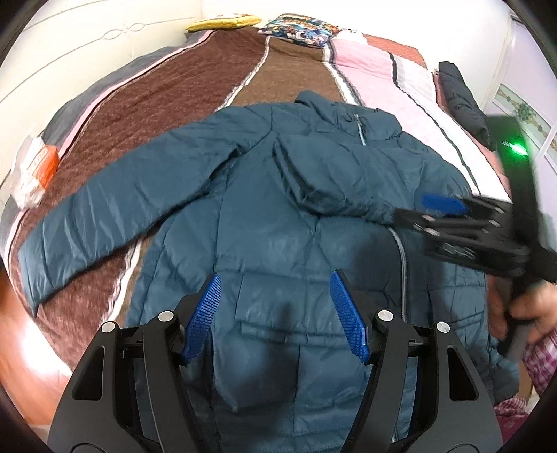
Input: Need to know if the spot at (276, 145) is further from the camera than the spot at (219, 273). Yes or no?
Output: yes
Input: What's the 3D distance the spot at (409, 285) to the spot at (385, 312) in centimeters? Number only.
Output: 17
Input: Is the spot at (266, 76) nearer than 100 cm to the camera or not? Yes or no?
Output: yes
